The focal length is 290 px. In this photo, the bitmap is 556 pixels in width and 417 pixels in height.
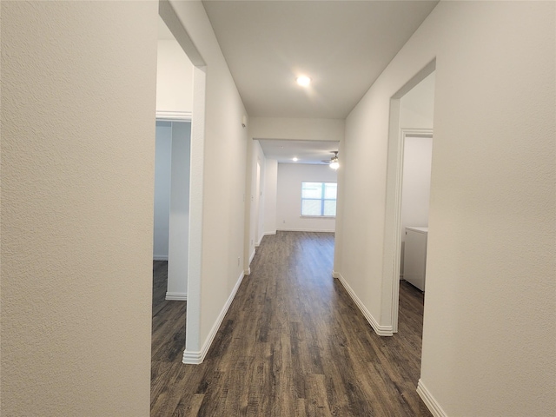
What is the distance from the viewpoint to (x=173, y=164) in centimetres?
341

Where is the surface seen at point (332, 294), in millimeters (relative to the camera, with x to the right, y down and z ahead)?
(726, 1156, 3930)

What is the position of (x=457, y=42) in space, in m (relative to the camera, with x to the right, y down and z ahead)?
(0.98, -0.91, 1.61)

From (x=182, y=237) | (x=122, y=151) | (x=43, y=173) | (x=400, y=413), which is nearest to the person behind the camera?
(x=43, y=173)

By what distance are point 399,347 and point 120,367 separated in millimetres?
2302

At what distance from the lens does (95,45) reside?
0.85 metres

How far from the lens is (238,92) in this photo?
3.55 metres

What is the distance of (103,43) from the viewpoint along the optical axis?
884 mm

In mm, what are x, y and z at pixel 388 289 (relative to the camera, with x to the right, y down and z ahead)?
(1048, 768, 2779)

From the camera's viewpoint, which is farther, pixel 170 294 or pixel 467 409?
pixel 170 294

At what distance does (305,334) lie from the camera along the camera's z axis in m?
2.75

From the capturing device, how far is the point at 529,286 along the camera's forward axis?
1.09 metres

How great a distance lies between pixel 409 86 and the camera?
93.6 inches

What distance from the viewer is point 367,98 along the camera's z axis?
339 centimetres

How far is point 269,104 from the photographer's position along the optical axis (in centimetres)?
403

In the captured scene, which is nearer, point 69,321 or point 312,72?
point 69,321

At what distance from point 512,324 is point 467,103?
1051 millimetres

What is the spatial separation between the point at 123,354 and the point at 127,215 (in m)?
0.51

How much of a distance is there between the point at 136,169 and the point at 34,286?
1.84 feet

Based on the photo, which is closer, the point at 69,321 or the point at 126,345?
the point at 69,321

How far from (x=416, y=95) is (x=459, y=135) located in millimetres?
1751

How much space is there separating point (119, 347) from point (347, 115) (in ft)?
13.9

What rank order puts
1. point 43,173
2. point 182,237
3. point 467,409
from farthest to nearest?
point 182,237 → point 467,409 → point 43,173
